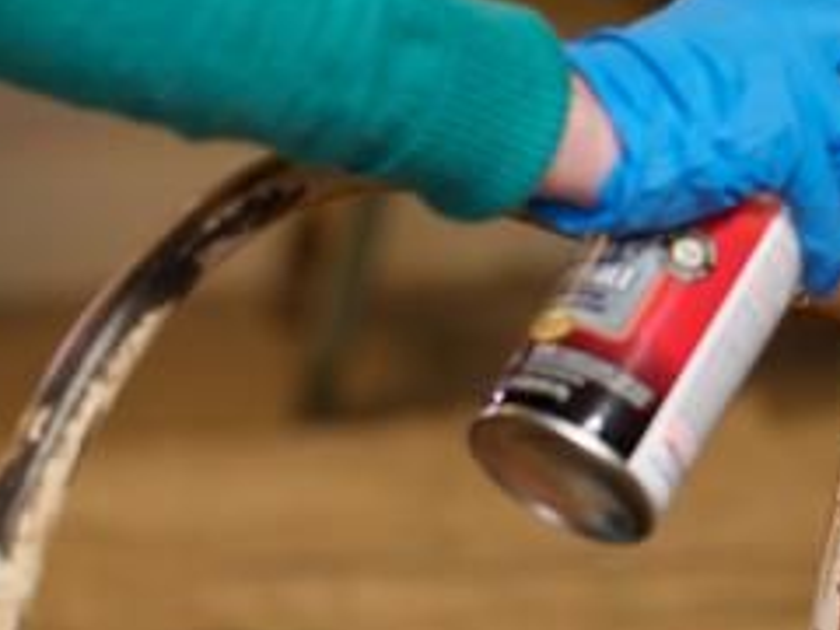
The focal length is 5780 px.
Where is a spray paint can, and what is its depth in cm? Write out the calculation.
Pixel: (635, 369)
Endpoints: (523, 502), (778, 204)
Span in pixels = √((778 - 523)² + (502 - 204)²) = 392 px
Real span ≈ 13.0 cm
Depth = focal length × real span / span in pixels = 5780 × 13.0 / 392 = 191.7 cm
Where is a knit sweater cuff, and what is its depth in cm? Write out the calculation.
Pixel: (491, 113)
Endpoints: (456, 218), (526, 8)
Span in pixels = √((526 - 456)² + (218 - 8)²) = 221 px
Real span ≈ 7.3 cm
Depth = focal length × real span / span in pixels = 5780 × 7.3 / 221 = 190.9 cm
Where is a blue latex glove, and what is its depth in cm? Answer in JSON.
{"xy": [761, 103], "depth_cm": 196.0}
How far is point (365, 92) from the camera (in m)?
1.862
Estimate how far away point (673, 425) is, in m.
1.906
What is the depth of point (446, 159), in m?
1.902
